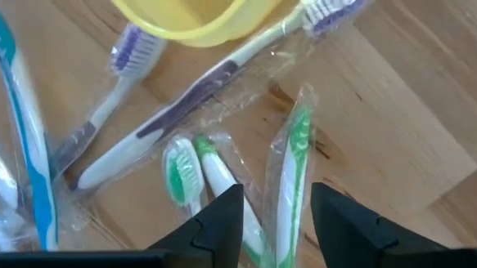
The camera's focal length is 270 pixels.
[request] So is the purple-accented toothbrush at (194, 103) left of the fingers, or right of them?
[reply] left
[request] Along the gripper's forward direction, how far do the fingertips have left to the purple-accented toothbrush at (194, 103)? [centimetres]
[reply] Looks like 3.5cm.
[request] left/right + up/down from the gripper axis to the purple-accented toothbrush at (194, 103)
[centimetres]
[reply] It's 4.2cm to the left and 3.0cm up in the gripper's frame.
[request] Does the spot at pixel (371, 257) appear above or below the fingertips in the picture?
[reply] The spot at pixel (371, 257) appears below the fingertips in the picture.
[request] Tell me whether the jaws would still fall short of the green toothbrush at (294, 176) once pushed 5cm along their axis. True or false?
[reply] False.
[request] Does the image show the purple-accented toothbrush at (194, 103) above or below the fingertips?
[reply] In the image, the purple-accented toothbrush at (194, 103) is above the fingertips.
